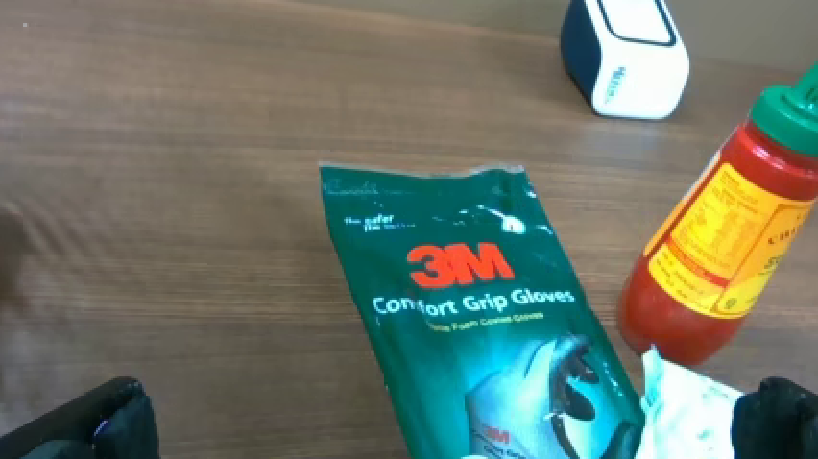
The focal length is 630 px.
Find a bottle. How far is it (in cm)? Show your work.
Pixel: (715, 248)
Endpoints: (706, 171), (797, 228)
Apparent size = √((797 - 706)² + (228 - 171)²) = 107 px
True size ≈ 4.7 cm
Distance from the camera = focal length × true size / apparent size = 630 × 4.7 / 107 = 27.7 cm
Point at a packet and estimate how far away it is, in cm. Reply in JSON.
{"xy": [505, 381], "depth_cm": 28.2}
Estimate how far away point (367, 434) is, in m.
0.27
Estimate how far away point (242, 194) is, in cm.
36.7
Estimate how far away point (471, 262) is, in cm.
34.1
